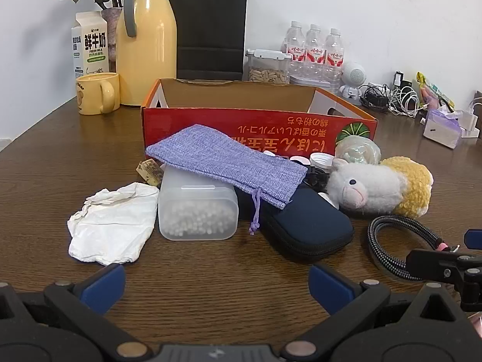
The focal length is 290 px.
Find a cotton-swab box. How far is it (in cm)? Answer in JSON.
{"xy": [198, 212], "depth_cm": 23.1}
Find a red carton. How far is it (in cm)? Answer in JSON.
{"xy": [258, 122], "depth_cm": 35.1}
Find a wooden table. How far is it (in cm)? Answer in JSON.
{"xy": [26, 176], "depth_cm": 32.8}
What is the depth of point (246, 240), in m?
0.249
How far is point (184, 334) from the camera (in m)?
0.168
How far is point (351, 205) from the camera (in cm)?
25.8
